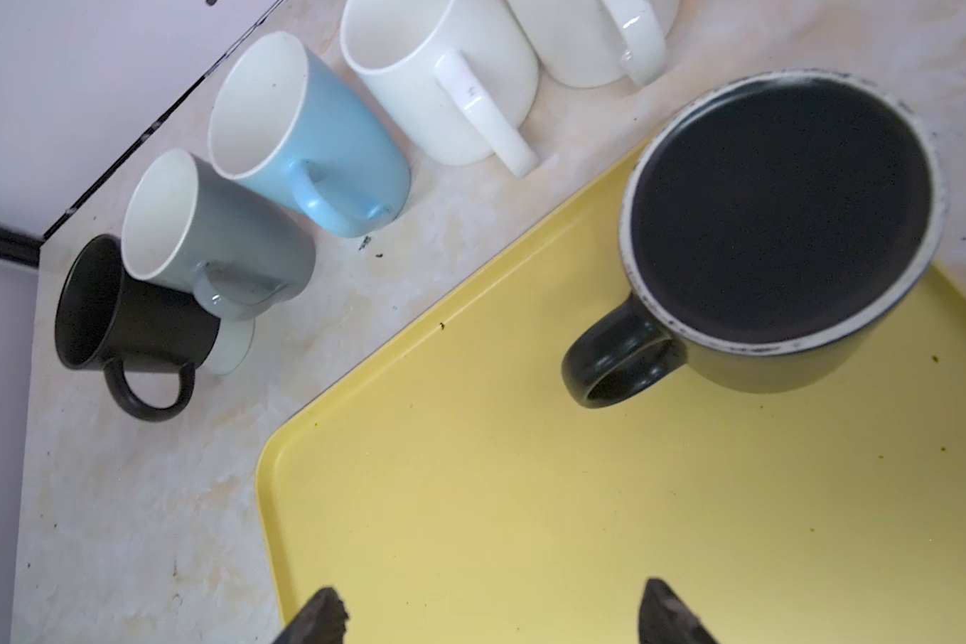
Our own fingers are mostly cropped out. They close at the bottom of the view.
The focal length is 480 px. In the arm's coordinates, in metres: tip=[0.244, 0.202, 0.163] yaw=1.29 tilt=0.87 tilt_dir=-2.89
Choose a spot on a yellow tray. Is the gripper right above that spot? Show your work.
Yellow tray: pixel (564, 520)
Going straight down, the gripper lands at: (663, 537)
Gap right in the image ≈ -0.048 m
Gap up in the image ≈ 0.005 m
Image right, in the arm's axes = (cos(yaw), sin(yaw)) = (cos(1.29), sin(1.29)) = (0.277, 0.961)
Image up, in the arm's axes = (-sin(yaw), cos(yaw)) = (-0.961, 0.277)
Move = gap right × image right + gap up × image up = -0.048 × (0.277, 0.961) + 0.005 × (-0.961, 0.277) = (-0.018, -0.045) m
New position = tip + move = (0.244, 0.202) + (-0.018, -0.045) = (0.226, 0.157) m
Length of the move = √((-0.018)² + (-0.045)²) = 0.048 m
Lined up (within 0.02 m)? 0.048 ≥ 0.02, so no
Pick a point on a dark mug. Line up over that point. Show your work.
Dark mug: pixel (778, 225)
Going straight down, the gripper lands at: (663, 537)
Gap right in the image ≈ 0.058 m
Gap up in the image ≈ 0.090 m
Image right, in the arm's axes = (cos(yaw), sin(yaw)) = (cos(1.29), sin(1.29)) = (0.277, 0.961)
Image up, in the arm's axes = (-sin(yaw), cos(yaw)) = (-0.961, 0.277)
Move = gap right × image right + gap up × image up = 0.058 × (0.277, 0.961) + 0.090 × (-0.961, 0.277) = (-0.070, 0.081) m
New position = tip + move = (0.244, 0.202) + (-0.070, 0.081) = (0.174, 0.283) m
Length of the move = √((-0.070)² + 0.081²) = 0.107 m
Lined up before the move (within 0.02 m)? 0.107 ≥ 0.02, so no
